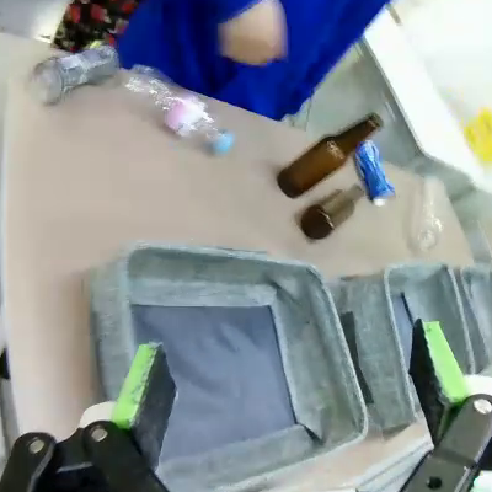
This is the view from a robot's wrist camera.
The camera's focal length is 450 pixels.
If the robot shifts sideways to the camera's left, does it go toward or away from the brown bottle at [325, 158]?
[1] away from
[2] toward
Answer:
1
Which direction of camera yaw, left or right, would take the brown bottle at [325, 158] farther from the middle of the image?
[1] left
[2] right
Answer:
1
